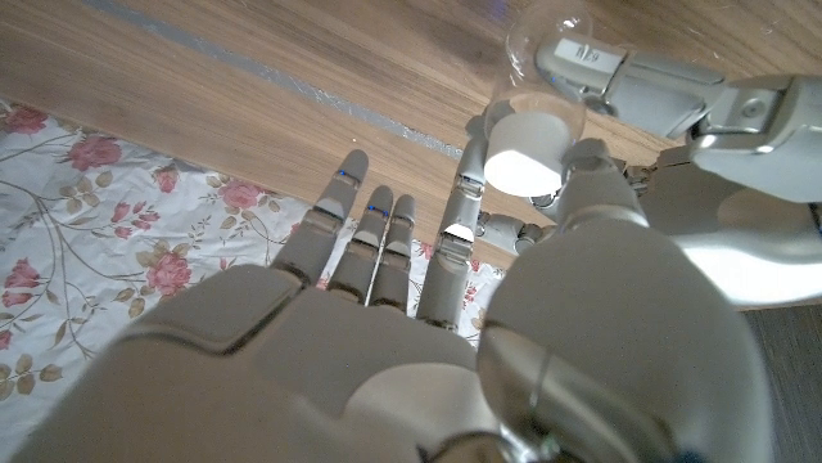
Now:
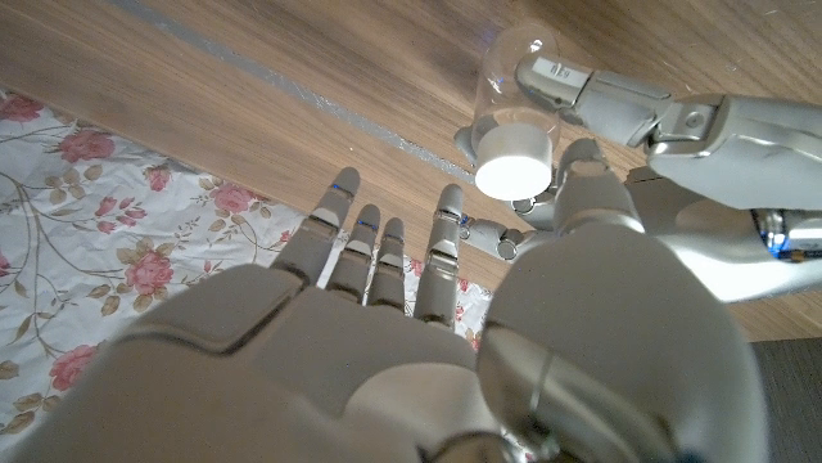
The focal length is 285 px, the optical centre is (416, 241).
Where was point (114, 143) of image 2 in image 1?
[121, 147]
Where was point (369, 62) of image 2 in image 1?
[366, 51]
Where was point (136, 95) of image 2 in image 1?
[135, 100]
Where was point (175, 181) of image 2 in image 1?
[183, 182]
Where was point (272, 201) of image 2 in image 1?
[280, 194]
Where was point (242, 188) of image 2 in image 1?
[249, 183]
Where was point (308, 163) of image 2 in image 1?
[312, 157]
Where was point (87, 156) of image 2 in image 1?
[97, 163]
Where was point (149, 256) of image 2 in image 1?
[167, 258]
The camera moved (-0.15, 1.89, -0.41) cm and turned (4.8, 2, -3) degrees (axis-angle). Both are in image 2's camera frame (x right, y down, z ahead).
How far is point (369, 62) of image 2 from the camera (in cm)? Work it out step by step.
Same point in image 1: (366, 51)
Lens distortion: small, but non-square pixels can throw off triangulation
Estimated depth ≈ 27.0 cm
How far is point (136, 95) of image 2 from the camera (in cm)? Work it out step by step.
Same point in image 1: (135, 100)
Lens distortion: small, but non-square pixels can throw off triangulation
Estimated depth ≈ 36.3 cm
